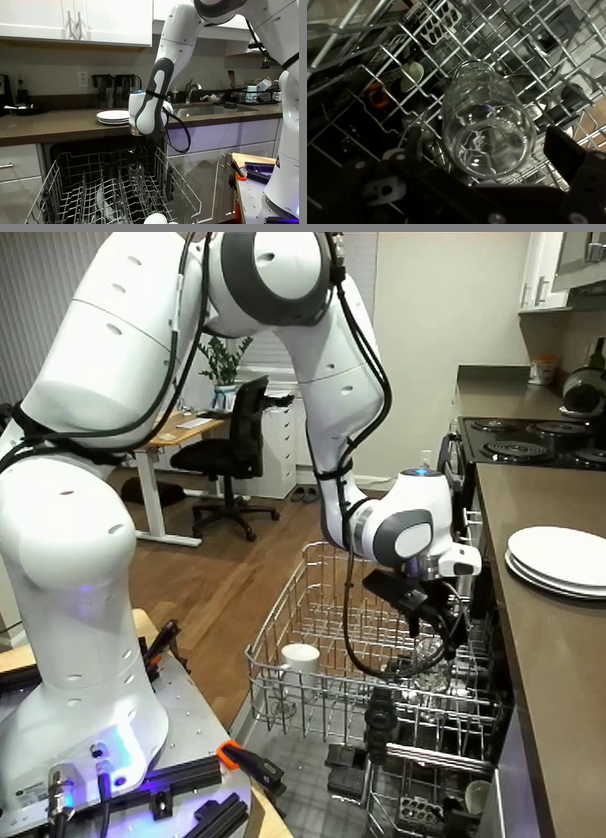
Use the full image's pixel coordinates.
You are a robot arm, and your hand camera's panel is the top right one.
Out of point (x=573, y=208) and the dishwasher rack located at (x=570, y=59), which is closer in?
Point (x=573, y=208), it seems.
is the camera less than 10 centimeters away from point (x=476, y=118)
no
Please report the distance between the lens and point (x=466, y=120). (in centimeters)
Close to 18.0 centimeters.
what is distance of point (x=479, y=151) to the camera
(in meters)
Roughly 0.182 meters from the viewpoint.
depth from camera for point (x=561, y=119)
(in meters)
Maybe 0.310 meters.
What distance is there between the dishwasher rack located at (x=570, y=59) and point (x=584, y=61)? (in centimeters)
2.9 centimeters
